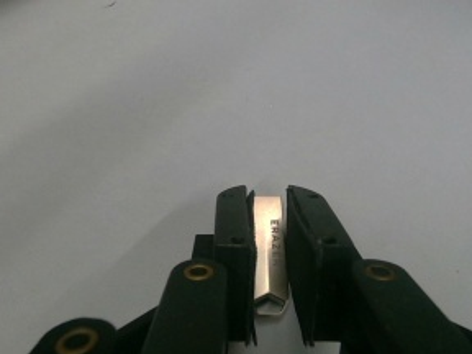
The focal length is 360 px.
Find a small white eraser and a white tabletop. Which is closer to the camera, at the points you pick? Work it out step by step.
Small white eraser: at (271, 246), depth ≈ 9.4 cm
White tabletop: at (86, 123), depth ≈ 13.1 cm
Depths: 9.4 < 13.1
Answer: small white eraser
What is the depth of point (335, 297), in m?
0.065
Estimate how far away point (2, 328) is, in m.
0.097
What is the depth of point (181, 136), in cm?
13.1
